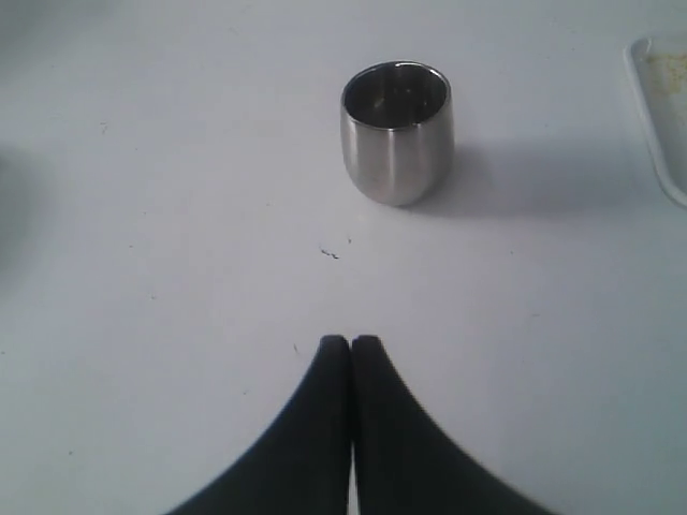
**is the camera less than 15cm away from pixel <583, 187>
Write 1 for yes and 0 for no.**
0

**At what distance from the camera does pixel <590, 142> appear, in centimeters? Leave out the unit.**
38.5

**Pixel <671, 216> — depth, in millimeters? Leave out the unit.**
334

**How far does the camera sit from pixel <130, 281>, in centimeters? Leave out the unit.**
35.3

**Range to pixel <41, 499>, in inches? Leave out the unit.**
10.5

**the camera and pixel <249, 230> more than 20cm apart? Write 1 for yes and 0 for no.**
1

